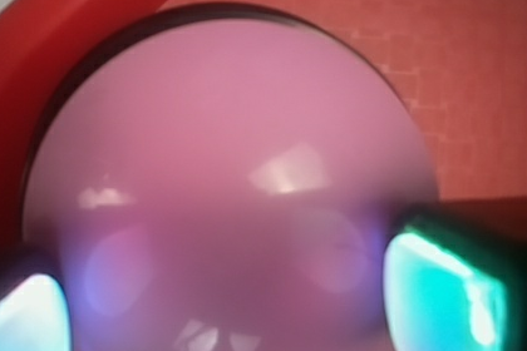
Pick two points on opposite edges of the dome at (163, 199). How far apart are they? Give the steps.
Real size ≈ 5.9 cm
Opposite edges: (31, 163), (382, 261)
Apparent size = sqrt((382 - 31)^2 + (261 - 163)^2) = 364 px
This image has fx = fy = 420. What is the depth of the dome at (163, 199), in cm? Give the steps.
Depth = focal length * real size / apparent size = 420 * 5.9 / 364 = 6.8 cm
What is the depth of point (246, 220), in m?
0.065
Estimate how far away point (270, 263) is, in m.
0.065
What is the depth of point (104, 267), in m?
0.063
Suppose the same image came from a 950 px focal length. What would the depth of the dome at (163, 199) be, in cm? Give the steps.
Depth = focal length * real size / apparent size = 950 * 5.9 / 364 = 15.4 cm
